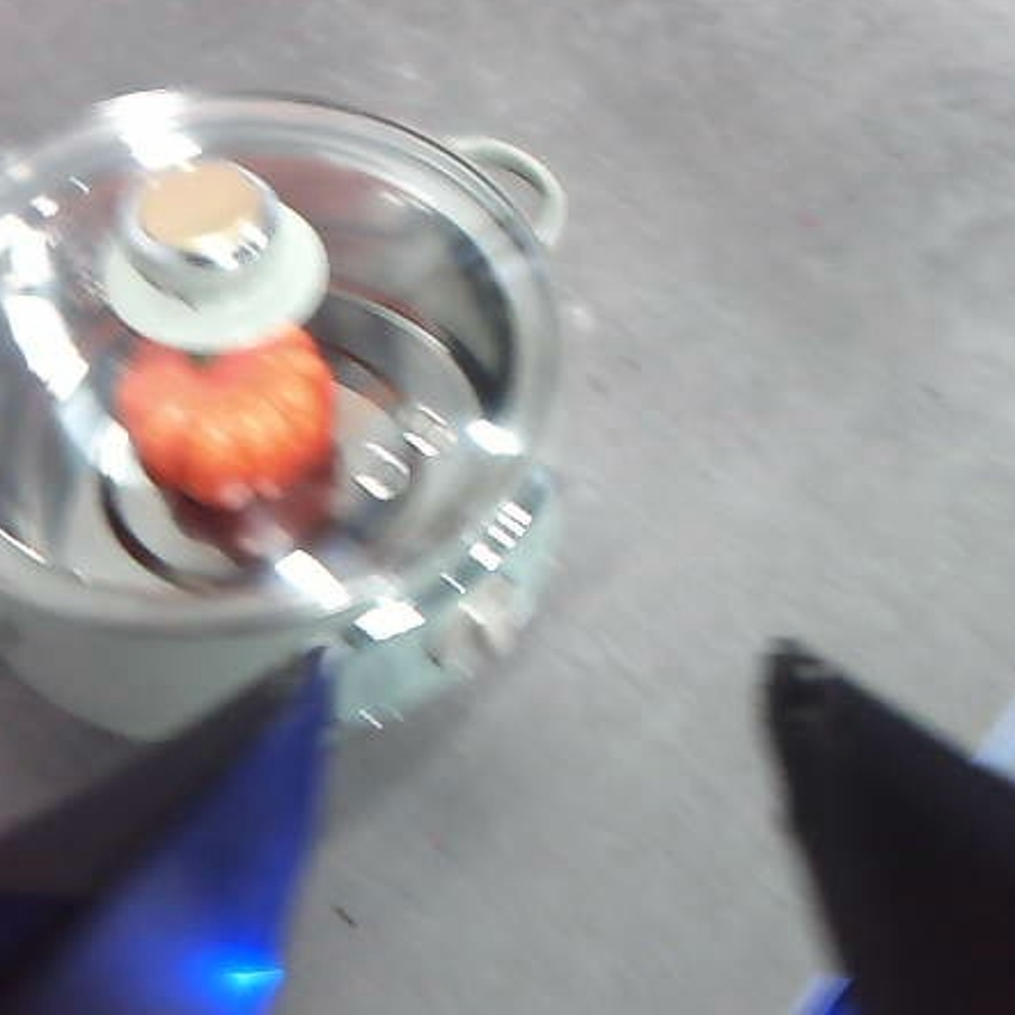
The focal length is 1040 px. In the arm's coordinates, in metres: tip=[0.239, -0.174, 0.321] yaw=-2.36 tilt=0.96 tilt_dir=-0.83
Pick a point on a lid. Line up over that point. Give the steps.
Lid: pixel (177, 230)
Spot straight below the gripper: (496, 1011)
Offset right in the picture ≈ -0.109 m
Offset up in the picture ≈ 0.193 m
Picture right, in the arm's axes = (cos(yaw), sin(yaw)) = (cos(-2.36), sin(-2.36)) = (-0.710, -0.704)
Picture up, in the arm's axes = (-sin(yaw), cos(yaw)) = (0.704, -0.710)
Move = offset right · picture right + offset up · picture up = -0.109 · (-0.710, -0.704) + 0.193 · (0.704, -0.710) = (0.213, -0.060) m
Target = tip + move = (0.239, -0.174) + (0.213, -0.060) = (0.452, -0.234) m
Distance to move = √(0.213² + (-0.060)²) = 0.221 m
Lined up before moving (within 0.02 m)? 0.221 ≥ 0.02, so no
